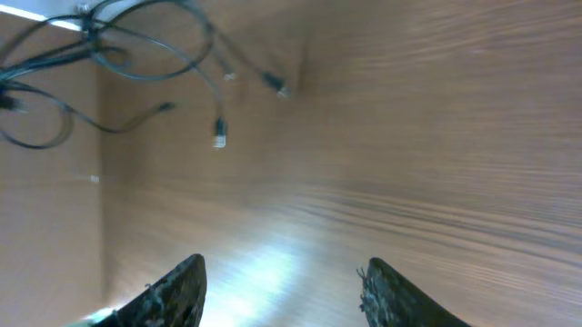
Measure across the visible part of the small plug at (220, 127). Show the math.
Actual size ≈ 5.1 cm
Edges: (220, 116), (220, 147)
Size in pixels = 147 − 116 = 31 px
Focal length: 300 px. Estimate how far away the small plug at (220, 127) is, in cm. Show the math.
Depth = focal length × actual size ÷ size in pixels = 300 × 5.1 ÷ 31 = 49.4 cm
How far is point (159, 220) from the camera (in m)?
0.638
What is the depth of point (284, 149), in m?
0.398
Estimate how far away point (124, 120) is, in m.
0.746
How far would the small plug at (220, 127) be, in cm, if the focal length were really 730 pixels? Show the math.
Depth = focal length × actual size ÷ size in pixels = 730 × 5.1 ÷ 31 = 120.1 cm
